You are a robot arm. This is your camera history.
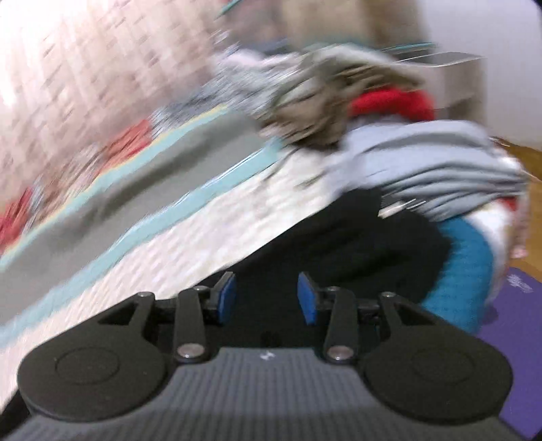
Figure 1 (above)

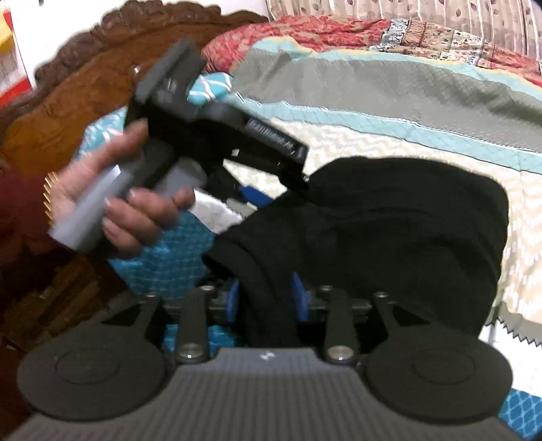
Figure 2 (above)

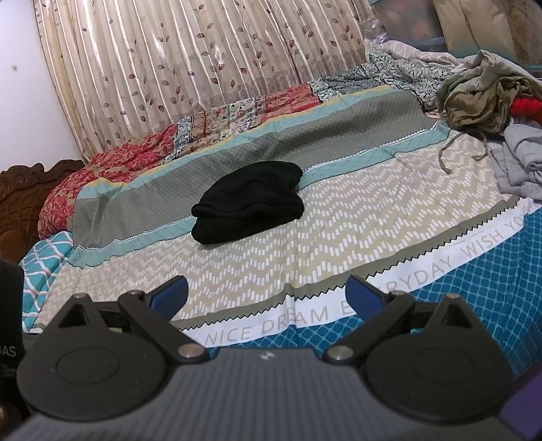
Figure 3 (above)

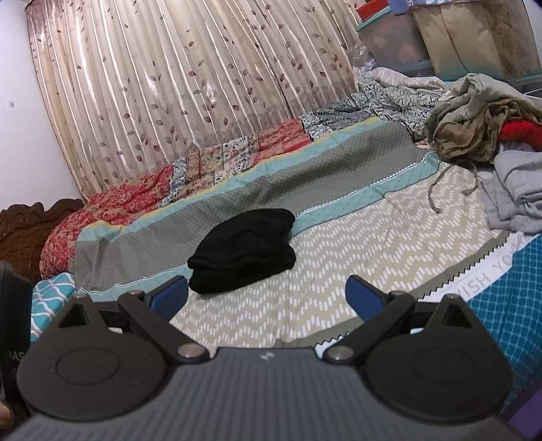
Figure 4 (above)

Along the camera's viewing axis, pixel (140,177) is 1.26 m out.
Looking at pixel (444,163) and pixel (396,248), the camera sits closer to pixel (396,248).
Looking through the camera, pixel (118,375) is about 0.04 m away.
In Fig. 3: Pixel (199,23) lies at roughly 1.05 m from the camera.
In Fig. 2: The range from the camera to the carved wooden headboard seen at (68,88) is 0.68 m.
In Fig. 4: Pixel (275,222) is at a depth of 0.53 m.
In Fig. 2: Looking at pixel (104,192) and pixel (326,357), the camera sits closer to pixel (326,357).
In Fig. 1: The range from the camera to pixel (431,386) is 0.04 m.
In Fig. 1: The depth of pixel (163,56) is 1.02 m.
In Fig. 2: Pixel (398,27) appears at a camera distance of 0.67 m.
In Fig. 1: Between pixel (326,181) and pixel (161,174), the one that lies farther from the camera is pixel (161,174).
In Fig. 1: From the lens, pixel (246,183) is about 0.54 m away.
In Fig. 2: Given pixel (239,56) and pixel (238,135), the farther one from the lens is pixel (239,56).
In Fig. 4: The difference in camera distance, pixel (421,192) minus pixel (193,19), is -0.62 m.
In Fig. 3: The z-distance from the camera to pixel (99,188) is 0.86 m.
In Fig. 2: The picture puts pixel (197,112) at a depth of 0.15 m.
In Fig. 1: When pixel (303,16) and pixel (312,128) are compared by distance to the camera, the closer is pixel (312,128).
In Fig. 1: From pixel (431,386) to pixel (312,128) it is 0.44 m.
